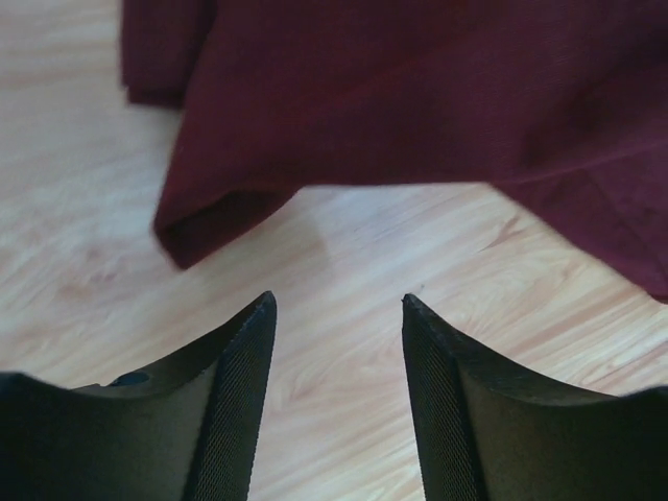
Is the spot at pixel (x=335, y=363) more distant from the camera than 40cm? No
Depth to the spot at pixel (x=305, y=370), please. Depth: 20.5cm.
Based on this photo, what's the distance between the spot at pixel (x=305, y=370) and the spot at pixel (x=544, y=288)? Around 14.4cm, point to point.
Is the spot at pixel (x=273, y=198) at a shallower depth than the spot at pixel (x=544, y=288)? Yes
